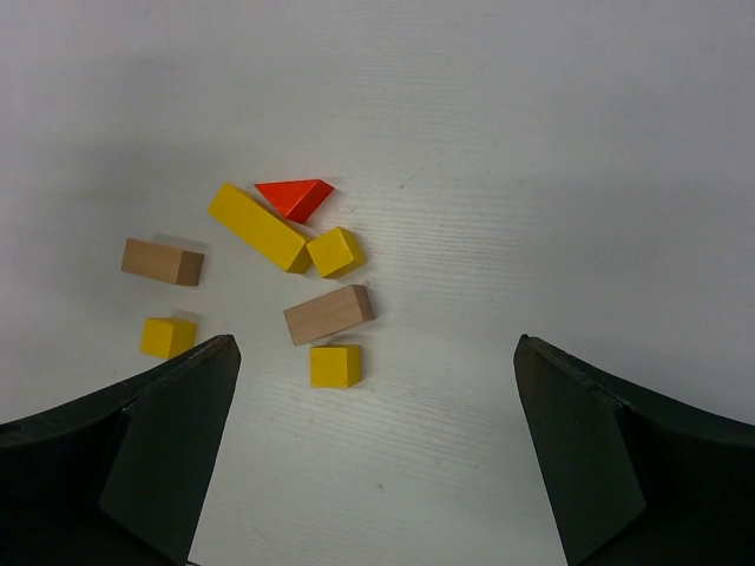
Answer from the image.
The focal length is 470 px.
What camera-frame translation would place the wooden block at [342, 309] exactly where the long yellow block at [234, 206] is (left/right, up/down, forward/back)? [metres] Roughly is fine.
Left 0.07 m, up 0.07 m, forward 0.02 m
vertically in the picture, does the long yellow block at [234, 206] go down or up to reach the yellow cube at [334, 364]?
Down
Do you think the yellow cube at [334, 364] is narrow enough for the gripper fingers if they open to 0.01 m?
Nope
In the robot's view, is the wooden block at [342, 309] narrower than 0.01 m?
Nope
Is the long yellow block at [234, 206] narrow enough to fit in the gripper, which opens to 0.012 m?
Nope
